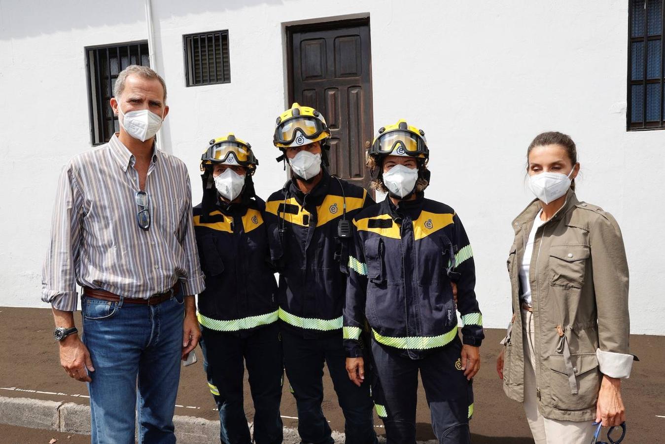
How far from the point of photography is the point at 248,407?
437cm

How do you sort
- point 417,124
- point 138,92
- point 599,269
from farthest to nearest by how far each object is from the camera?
1. point 417,124
2. point 138,92
3. point 599,269

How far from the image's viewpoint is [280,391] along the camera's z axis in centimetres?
346

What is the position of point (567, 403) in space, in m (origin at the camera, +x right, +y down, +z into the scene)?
(1.07, 0.83, 2.39)

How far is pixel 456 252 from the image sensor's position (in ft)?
9.68

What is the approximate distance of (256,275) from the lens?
3381 mm

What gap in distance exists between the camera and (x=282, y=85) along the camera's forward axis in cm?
661

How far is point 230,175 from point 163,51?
4477 mm

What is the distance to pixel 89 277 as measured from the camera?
2.61m

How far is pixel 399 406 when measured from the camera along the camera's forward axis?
2.95m

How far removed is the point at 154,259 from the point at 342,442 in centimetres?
205

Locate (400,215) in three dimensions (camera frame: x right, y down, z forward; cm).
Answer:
(39, -4, 303)

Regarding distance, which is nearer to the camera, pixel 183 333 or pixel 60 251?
pixel 60 251

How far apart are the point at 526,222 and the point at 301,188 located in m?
1.40

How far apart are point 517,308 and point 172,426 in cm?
199

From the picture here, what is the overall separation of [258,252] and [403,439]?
142 centimetres

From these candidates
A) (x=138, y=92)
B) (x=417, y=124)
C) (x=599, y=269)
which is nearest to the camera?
(x=599, y=269)

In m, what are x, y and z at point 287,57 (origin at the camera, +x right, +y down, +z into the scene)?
(-0.57, -2.10, 6.72)

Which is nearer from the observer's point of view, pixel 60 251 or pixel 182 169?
pixel 60 251

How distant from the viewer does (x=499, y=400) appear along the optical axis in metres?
4.41

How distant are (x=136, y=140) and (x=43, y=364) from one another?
4.06 metres

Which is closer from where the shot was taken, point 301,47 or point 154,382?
point 154,382

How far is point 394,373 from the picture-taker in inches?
115
